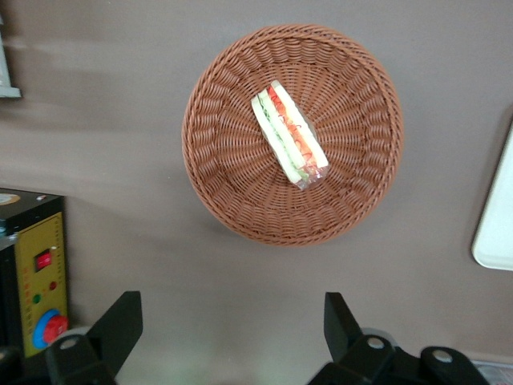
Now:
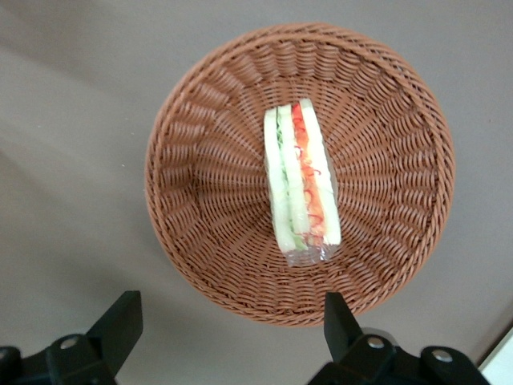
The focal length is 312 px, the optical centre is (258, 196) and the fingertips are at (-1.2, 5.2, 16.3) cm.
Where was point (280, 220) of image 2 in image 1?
[286, 165]
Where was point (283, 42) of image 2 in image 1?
[244, 50]
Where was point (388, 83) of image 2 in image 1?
[325, 47]
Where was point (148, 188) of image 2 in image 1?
[194, 182]
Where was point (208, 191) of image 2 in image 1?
[233, 171]
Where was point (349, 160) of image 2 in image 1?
[321, 110]
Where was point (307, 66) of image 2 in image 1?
[267, 58]
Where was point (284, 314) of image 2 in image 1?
[317, 233]
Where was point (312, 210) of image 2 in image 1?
[303, 151]
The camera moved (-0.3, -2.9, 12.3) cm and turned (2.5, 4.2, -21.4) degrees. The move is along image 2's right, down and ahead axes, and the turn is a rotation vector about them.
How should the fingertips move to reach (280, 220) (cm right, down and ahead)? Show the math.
In image 1: (286, 165)
Lens distortion: small
Without the rotation = (286, 165) rotated by (-2.5, -4.2, 21.4) degrees = (270, 187)
Shift in y = 187 - 220 = -33 px
Pixels from centre = 187 - 196 = -9 px
Depth = (focal length · move down - pixels from centre · move ahead) / shift = (312 · (-2.9) - (-9) · 12.3) / (-33) = (-904.8 - (-110.7)) / (-33) = -794.1 / (-33) = 24.1 cm
Right of the camera = (x - centre x) · depth / focal length = (280 - 258) · 24.1 / 312 = 1.7 cm
Down from the camera = (y - centre y) · depth / focal length = (220 - 196) · 24.1 / 312 = 1.9 cm
Offset = (right, down, depth) - fingertips = (1.7, 1.9, 24.1) - (-1.2, 5.2, 16.3) = (2.9, -3.3, 7.8) cm
Between the fingers? no
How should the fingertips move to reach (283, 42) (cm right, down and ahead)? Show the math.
In image 1: (244, 50)
Lens distortion: small
Without the rotation = (244, 50) rotated by (-2.5, -4.2, 21.4) degrees = (273, 67)
Shift in y = 67 - 42 = 25 px
Pixels from centre = 67 - 196 = -129 px
Depth = (focal length · move down - pixels from centre · move ahead) / shift = (312 · (-2.9) - (-129) · 12.3) / 25 = (-904.8 - (-1586.7)) / 25 = 681.9 / 25 = 27.3 cm
Right of the camera ≈ 2.2 cm
Down from the camera ≈ -13.7 cm
Offset = (right, down, depth) - fingertips = (2.2, -13.7, 27.3) - (-1.2, 5.2, 16.3) = (3.4, -18.9, 11.0) cm
Between the fingers? no
